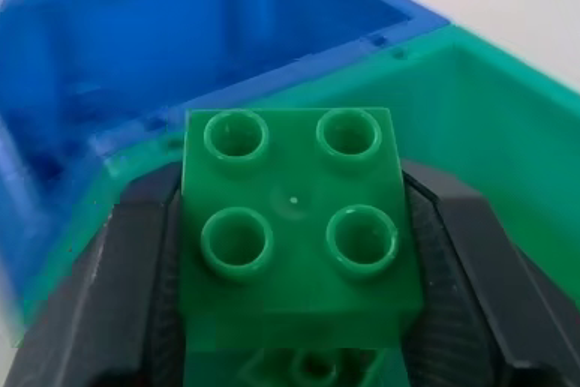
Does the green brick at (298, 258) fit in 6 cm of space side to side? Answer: yes
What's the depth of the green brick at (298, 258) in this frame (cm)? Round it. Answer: ~8 cm
